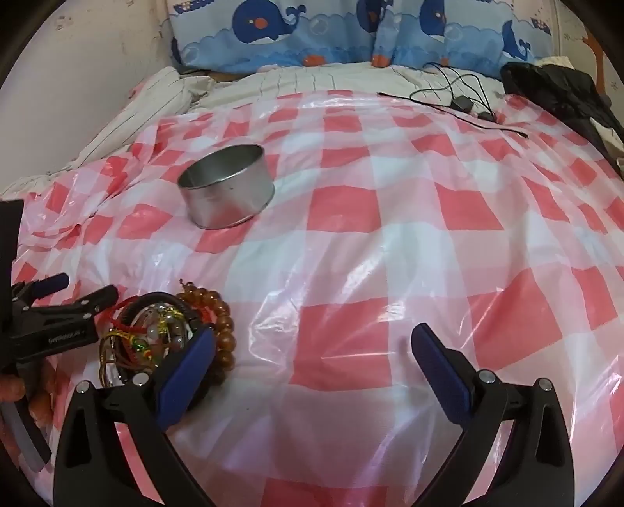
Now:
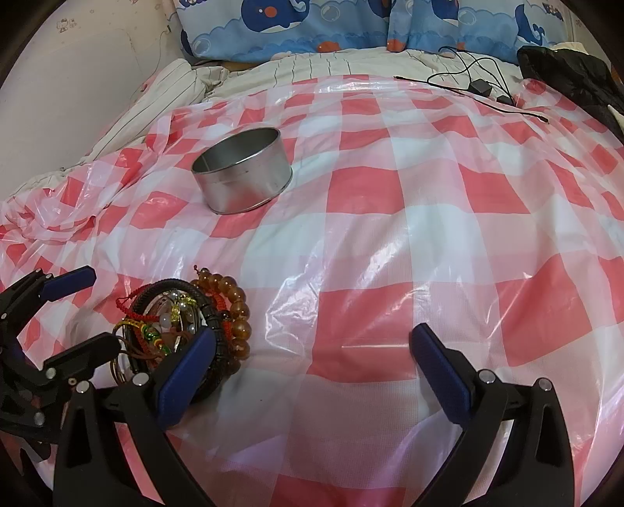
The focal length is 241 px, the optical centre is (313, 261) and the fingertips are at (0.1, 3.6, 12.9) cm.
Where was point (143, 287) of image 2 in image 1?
[129, 298]
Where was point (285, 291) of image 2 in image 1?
[268, 305]
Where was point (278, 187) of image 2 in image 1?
[260, 204]
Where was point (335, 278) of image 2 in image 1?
[314, 293]
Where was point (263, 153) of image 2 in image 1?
[247, 171]
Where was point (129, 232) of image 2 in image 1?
[116, 244]
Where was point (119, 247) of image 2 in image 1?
[107, 259]
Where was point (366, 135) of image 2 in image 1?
[346, 153]
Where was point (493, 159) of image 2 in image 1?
[469, 177]
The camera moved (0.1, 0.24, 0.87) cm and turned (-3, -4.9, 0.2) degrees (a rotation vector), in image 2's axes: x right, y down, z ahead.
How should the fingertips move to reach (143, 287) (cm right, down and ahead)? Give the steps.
In image 1: (129, 298)
Lens distortion: too large to triangulate
Depth ≈ 15.4 cm
Right of the camera ≈ -13.4 cm
Down from the camera ≈ 2.0 cm
From the fingertips = (right, down, depth) - fingertips = (-13.4, 2.0, 15.4) - (0.1, 3.6, 12.9) = (-13.5, -1.6, 2.5) cm
Between the fingers? no
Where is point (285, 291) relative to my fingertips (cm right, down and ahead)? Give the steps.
In image 1: (268, 305)
Lens distortion: small
Corrected for the turn = (268, 305) rotated by (3, 4.9, -0.2) degrees = (289, 292)
Shift in x = 289 - 285 = 4 px, too small to triangulate
Depth ≈ 14.4 cm
Right of the camera = (x - centre x) · depth / focal length = (285 - 313) · 14.4 / 241 = -1.7 cm
Down from the camera = (y - centre y) · depth / focal length = (291 - 261) · 14.4 / 241 = 1.8 cm
From the fingertips = (right, down, depth) - fingertips = (-1.7, 1.8, 14.4) - (0.1, 3.6, 12.9) = (-1.8, -1.8, 1.5) cm
Between the fingers? no
